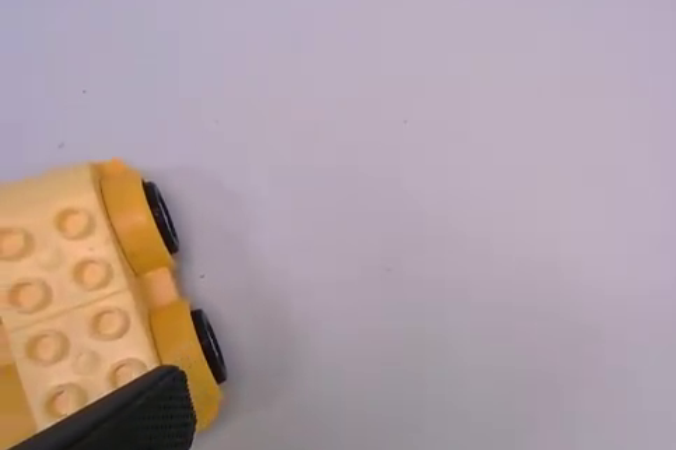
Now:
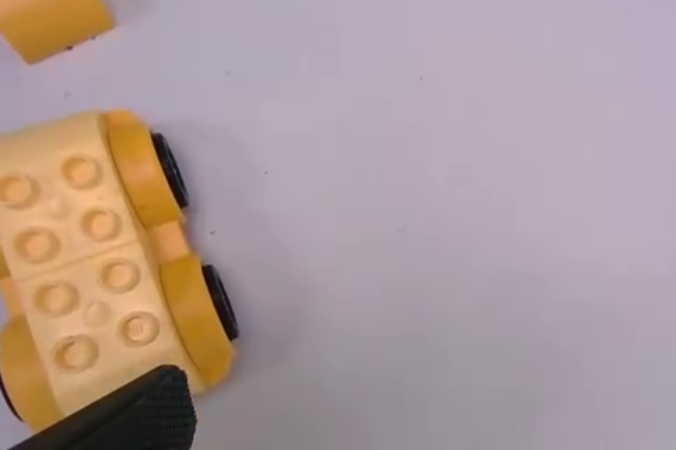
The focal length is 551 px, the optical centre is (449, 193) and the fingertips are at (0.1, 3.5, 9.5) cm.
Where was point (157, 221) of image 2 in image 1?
[147, 268]
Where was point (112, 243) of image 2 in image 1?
[103, 292]
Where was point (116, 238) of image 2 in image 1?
[107, 286]
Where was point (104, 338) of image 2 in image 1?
[93, 386]
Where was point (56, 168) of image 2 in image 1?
[50, 219]
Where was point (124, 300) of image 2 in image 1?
[113, 347]
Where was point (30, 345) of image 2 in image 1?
[20, 395]
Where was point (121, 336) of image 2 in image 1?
[109, 383]
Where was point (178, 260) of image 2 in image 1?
[168, 306]
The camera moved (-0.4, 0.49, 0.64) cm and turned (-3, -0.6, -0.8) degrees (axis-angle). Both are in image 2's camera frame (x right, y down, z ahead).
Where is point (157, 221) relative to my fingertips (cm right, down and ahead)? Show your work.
In image 1: (147, 268)
Lens distortion: small, but the parallax is too slight for a reliable depth
Depth ≈ 17.4 cm
Right of the camera = (x - centre x) × depth / focal length = (157 - 449) × 17.4 / 551 = -9.2 cm
Down from the camera = (y - centre y) × depth / focal length = (221 - 193) × 17.4 / 551 = 0.9 cm
From the fingertips = (right, down, depth) - fingertips = (-9.2, 0.9, 17.4) - (0.1, 3.5, 9.5) = (-9.3, -2.6, 7.9) cm
If I closed now, would that point be between the fingertips? no
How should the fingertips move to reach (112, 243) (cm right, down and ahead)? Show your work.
In image 1: (103, 292)
Lens distortion: small
Without the rotation = (103, 292) rotated by (3, 0.6, 0.8) degrees = (112, 257)
Shift in y = 257 - 243 = 14 px
Pixels from centre = 257 - 193 = 64 px
Depth = (focal length × move down - pixels from centre × move ahead) / shift = (551 × 0.49 - 64 × 0.64) / 14 = (269.99 - 40.96) / 14 = 229.03 / 14 = 16.4 cm
Right of the camera ≈ -10.2 cm
Down from the camera ≈ 1.5 cm
From the fingertips = (right, down, depth) - fingertips = (-10.2, 1.5, 16.4) - (0.1, 3.5, 9.5) = (-10.3, -2.0, 6.9) cm
If I closed now, would that point be between the fingertips? no
